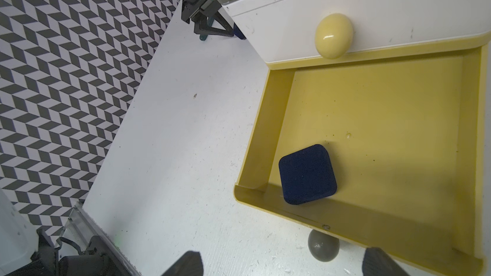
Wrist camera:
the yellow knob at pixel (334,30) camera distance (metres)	0.141
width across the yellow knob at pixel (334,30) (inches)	1.1
